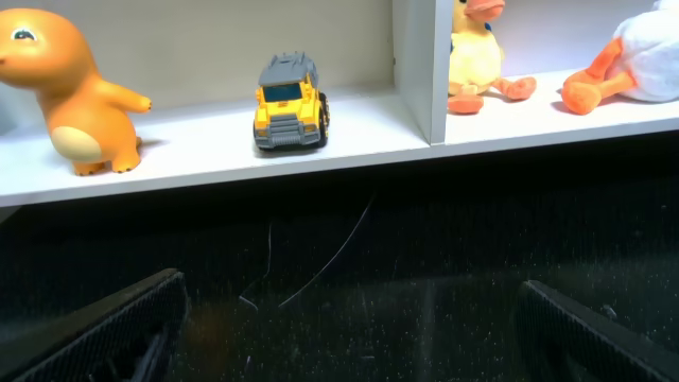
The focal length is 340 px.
What's the distance to the surface at [453, 331] from the camera position?
Answer: 247 millimeters.
Measured from the camera, is the surface at [76, 168] farther than the surface at [332, 353]? Write 1 for yes and 0 for no.
Answer: 1
What's the depth to the surface at [637, 67]?
Answer: 293 millimeters.
